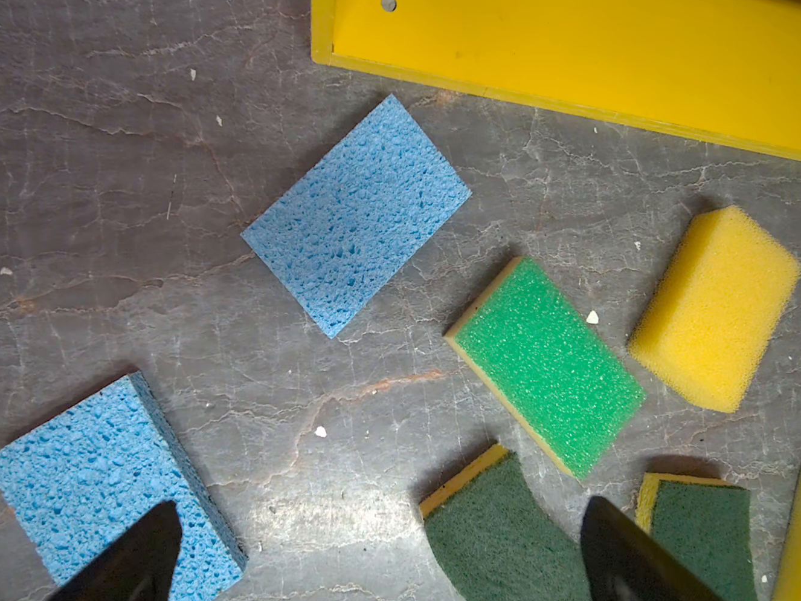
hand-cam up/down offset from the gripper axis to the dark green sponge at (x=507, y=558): 0.14 metres down
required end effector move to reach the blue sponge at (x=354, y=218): 0.01 metres left / 0.01 metres up / 0.17 metres forward
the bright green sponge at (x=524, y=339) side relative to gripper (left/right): Right
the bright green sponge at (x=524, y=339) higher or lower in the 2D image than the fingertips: Higher
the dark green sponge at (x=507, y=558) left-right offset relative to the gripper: 0.07 metres right
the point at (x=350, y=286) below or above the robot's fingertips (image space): Above
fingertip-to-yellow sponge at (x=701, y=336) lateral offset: 0.20 metres right
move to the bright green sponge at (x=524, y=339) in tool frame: 0.09 metres right / 0.05 metres down / 0.14 metres forward
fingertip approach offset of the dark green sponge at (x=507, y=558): 0.08 metres
